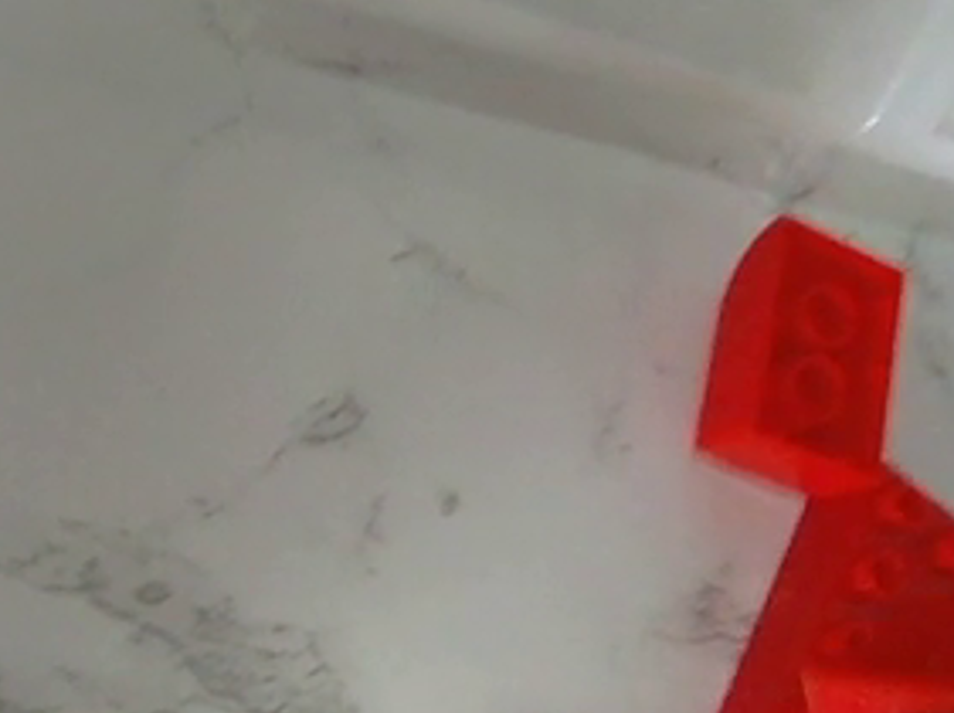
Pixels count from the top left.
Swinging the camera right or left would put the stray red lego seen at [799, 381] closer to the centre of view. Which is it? Right.
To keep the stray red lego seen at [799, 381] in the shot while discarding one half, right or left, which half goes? Left.
